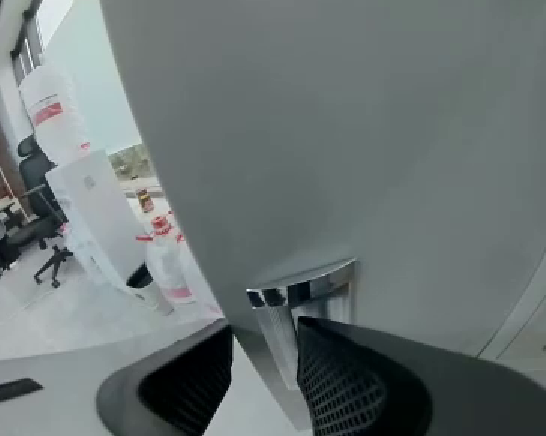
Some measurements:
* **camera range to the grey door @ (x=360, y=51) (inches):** 2.3
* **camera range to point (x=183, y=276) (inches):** 32.3
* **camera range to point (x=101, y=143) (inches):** 62.9
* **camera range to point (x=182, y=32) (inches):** 2.1
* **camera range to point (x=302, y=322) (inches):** 3.7
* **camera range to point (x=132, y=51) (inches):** 2.1
